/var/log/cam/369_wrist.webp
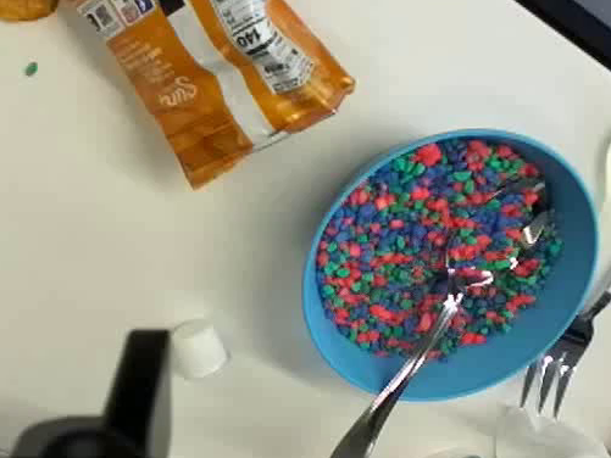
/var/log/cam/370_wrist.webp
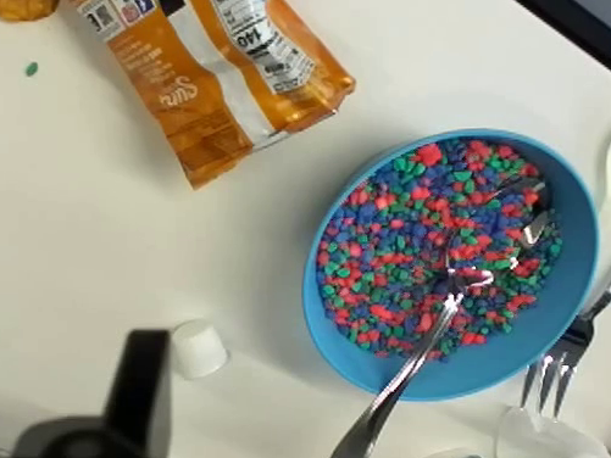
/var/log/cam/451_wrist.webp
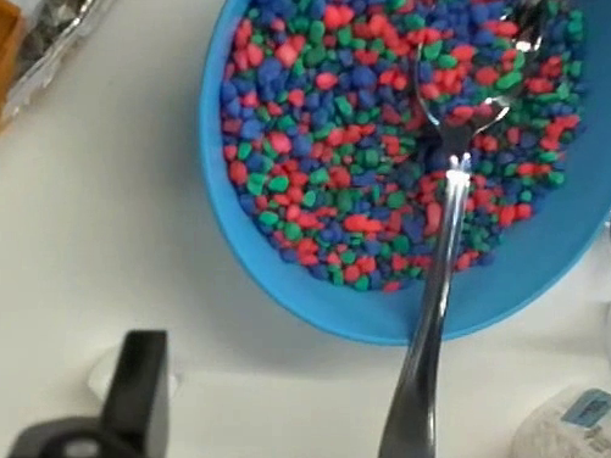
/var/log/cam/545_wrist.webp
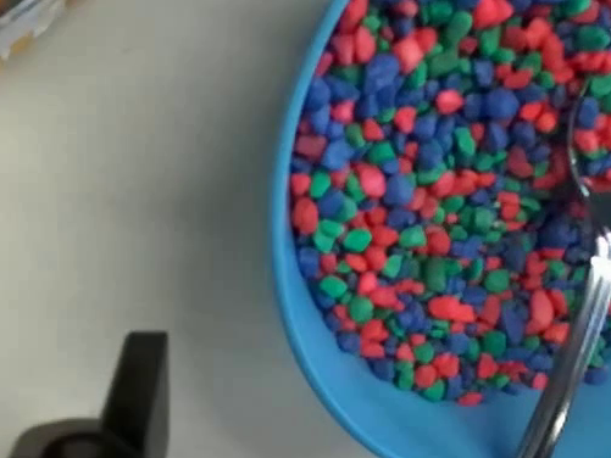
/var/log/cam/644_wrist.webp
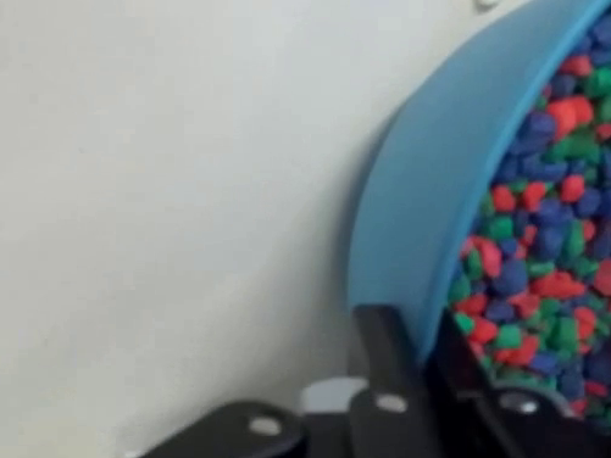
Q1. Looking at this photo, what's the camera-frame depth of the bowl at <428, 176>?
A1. Approximately 17.5 cm

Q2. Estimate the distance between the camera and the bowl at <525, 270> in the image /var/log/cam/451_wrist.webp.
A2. Approximately 36.6 cm

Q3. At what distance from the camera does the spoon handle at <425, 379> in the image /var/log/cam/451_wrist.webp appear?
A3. Approximately 34.2 cm

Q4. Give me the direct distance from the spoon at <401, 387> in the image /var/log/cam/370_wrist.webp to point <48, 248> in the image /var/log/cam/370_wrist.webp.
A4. Approximately 22.9 cm

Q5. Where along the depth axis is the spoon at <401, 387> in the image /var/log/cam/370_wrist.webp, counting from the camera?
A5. Approximately 54.0 cm

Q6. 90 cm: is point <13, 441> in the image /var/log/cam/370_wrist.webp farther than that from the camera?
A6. No

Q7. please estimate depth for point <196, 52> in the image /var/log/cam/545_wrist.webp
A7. Approximately 24.2 cm

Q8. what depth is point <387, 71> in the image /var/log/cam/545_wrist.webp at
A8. Approximately 21.3 cm

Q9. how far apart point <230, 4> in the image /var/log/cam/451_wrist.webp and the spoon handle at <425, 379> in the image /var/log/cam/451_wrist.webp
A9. Approximately 15.6 cm

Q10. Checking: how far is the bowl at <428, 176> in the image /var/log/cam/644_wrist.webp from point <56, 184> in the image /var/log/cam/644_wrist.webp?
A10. Approximately 7.9 cm

